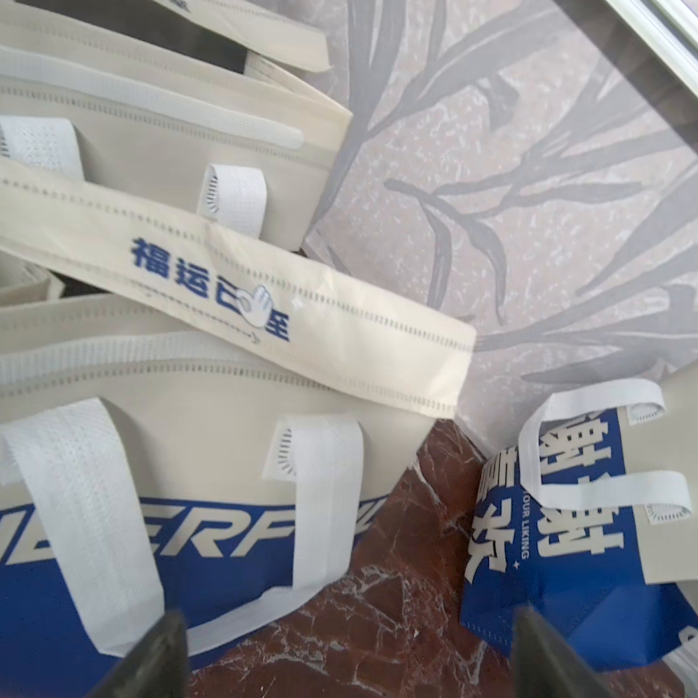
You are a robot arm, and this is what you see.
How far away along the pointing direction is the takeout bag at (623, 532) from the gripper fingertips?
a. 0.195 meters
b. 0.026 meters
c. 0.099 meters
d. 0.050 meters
a. 0.195 meters
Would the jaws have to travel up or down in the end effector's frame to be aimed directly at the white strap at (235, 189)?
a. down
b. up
b. up
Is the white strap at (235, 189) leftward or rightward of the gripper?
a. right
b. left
b. left
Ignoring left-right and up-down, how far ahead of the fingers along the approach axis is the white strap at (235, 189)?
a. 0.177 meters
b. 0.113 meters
a. 0.177 meters
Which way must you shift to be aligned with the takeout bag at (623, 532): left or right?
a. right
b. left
a. right
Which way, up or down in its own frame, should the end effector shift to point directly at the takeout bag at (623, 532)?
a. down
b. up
a. down
